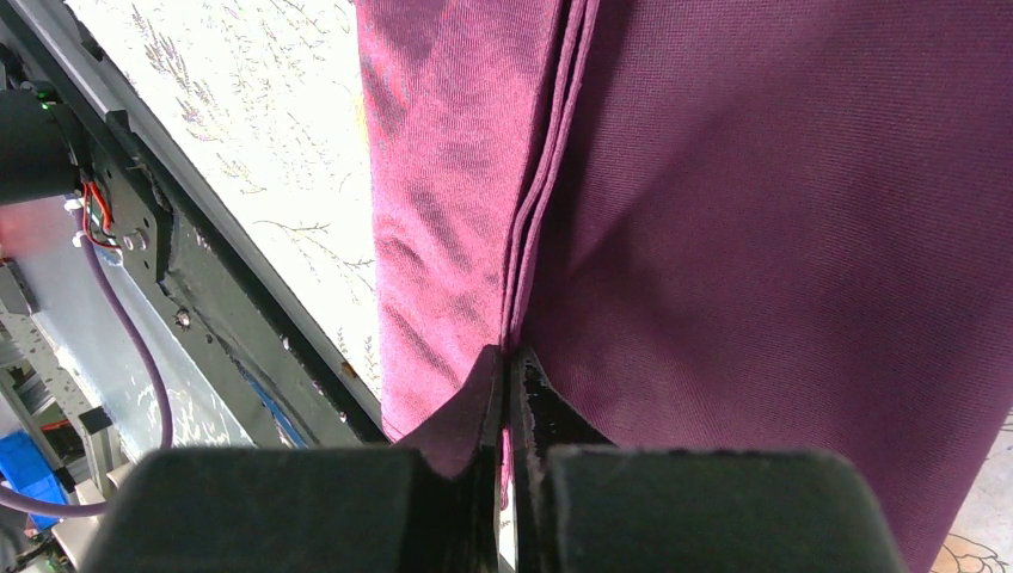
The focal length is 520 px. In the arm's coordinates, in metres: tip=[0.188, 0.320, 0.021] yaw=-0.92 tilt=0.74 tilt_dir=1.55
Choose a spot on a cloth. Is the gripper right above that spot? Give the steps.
Cloth: pixel (765, 227)
Where the gripper would land: (536, 335)
Offset right in the image ≈ 0.059 m
Offset up in the image ≈ 0.046 m
Image right, in the arm's axes = (cos(yaw), sin(yaw)) = (cos(-0.92), sin(-0.92)) = (0.606, -0.796)
Image up, in the arm's axes = (-sin(yaw), cos(yaw)) = (0.796, 0.606)
Move = offset right × image right + offset up × image up = 0.059 × (0.606, -0.796) + 0.046 × (0.796, 0.606) = (0.072, -0.019) m
Target = tip + move = (0.188, 0.320) + (0.072, -0.019) = (0.260, 0.301) m
Length of the move = √(0.072² + (-0.019)²) = 0.074 m
Lined up (within 0.02 m)? 0.074 ≥ 0.02, so no
